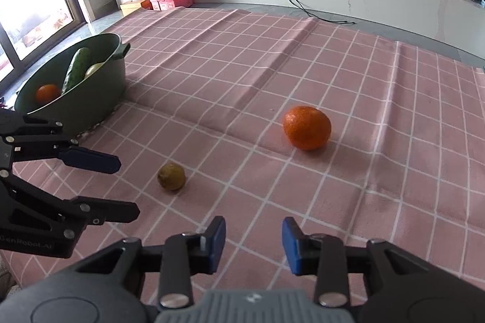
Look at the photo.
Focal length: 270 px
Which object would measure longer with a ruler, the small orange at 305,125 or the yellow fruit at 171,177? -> the small orange
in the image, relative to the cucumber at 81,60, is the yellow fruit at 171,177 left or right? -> right
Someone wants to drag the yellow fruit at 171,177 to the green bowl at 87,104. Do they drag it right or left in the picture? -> left
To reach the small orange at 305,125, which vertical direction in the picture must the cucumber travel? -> down
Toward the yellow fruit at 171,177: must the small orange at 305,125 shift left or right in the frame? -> left
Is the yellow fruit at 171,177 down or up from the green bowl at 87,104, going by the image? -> down
